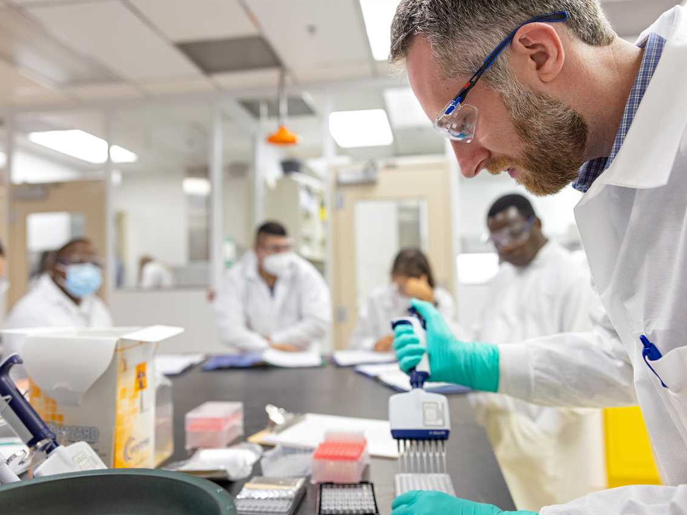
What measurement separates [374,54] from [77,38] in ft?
6.68

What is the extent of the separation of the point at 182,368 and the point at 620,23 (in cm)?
346

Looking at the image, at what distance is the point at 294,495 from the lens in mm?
796

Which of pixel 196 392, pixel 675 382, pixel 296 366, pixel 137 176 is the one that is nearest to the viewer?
pixel 675 382

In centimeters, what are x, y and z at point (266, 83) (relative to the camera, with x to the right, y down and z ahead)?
(-65, -146, 434)

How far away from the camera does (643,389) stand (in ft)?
2.64

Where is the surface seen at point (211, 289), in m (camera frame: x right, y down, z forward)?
(-1.15, 0.28, 4.48)

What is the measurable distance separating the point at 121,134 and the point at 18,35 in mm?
1724

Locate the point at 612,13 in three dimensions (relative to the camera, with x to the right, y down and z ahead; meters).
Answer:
(1.68, -1.52, 3.29)

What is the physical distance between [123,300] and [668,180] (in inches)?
181

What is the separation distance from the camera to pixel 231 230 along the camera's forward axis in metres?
5.03

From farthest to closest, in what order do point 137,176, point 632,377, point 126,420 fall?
point 137,176
point 632,377
point 126,420

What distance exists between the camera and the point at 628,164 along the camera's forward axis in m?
0.76

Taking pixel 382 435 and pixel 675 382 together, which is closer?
pixel 675 382

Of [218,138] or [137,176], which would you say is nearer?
[218,138]

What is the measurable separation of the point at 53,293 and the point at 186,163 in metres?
2.90

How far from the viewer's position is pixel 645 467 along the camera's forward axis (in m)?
2.13

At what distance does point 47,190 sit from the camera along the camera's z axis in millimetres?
4712

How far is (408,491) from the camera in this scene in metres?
0.80

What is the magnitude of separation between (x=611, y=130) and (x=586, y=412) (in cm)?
124

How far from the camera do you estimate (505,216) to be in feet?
7.33

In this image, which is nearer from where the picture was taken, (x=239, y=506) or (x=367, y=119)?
(x=239, y=506)

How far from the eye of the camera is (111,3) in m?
3.02
